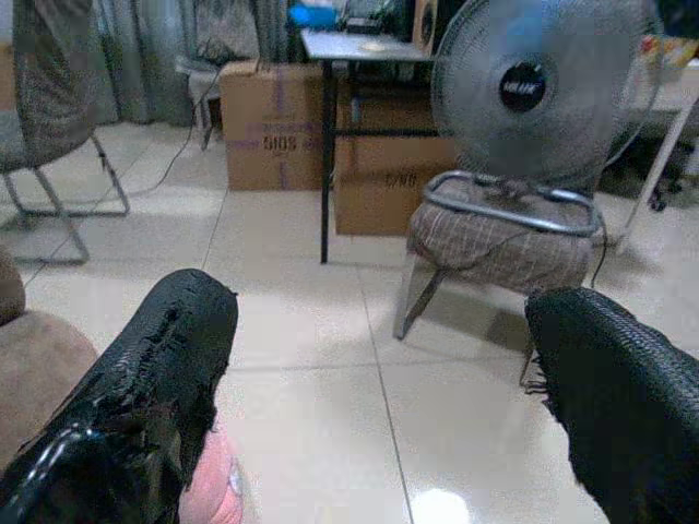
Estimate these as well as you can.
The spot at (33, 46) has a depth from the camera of 121.0 cm.
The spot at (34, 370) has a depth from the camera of 65.8 cm.
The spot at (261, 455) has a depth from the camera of 95.7 cm.
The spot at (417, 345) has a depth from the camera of 124.7 cm.
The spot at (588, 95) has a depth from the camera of 89.8 cm.
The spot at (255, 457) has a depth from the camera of 95.2 cm.
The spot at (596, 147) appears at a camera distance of 94.8 cm.
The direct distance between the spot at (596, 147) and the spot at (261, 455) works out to 97.6 cm.
